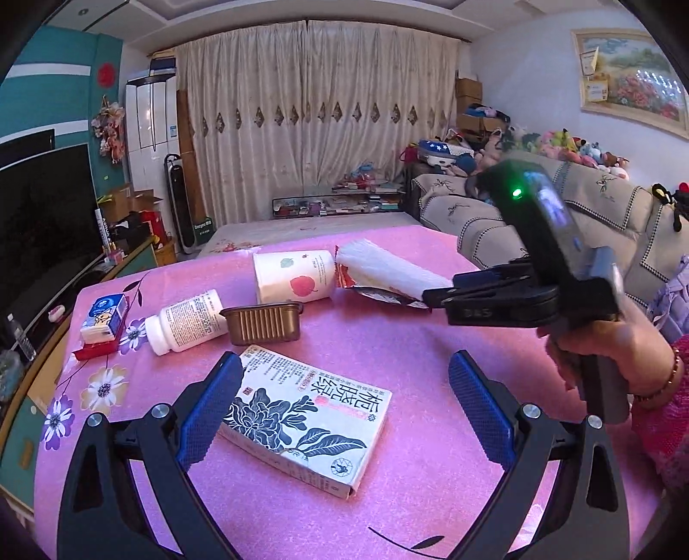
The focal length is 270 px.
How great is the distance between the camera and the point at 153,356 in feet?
0.716

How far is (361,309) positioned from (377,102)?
8.960 ft

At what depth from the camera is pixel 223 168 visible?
2.355m

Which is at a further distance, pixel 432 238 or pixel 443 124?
pixel 443 124

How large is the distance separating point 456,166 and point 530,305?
2319 millimetres

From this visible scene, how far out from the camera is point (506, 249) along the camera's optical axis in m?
1.129

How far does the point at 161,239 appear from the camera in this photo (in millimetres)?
1861

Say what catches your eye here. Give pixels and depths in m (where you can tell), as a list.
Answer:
- small blue tissue pack [103,317]
- brown ribbed tray [264,322]: 0.197 m
- white pill bottle [185,321]: 0.214 m
- white foam net [388,269]
- pink table [409,358]: 0.229 m

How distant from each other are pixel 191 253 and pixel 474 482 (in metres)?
2.486

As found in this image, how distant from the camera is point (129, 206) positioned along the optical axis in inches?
58.18

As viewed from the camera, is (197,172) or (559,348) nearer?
(559,348)

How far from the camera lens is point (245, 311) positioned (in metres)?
0.195

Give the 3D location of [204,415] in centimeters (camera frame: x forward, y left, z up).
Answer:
(7.3, 4.7, -4.5)

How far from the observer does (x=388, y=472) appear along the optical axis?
13.9 centimetres

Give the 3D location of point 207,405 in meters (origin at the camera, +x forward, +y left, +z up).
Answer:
(0.077, 0.047, -0.042)

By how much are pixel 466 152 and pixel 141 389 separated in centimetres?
257.0

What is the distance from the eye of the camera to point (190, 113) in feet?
6.505
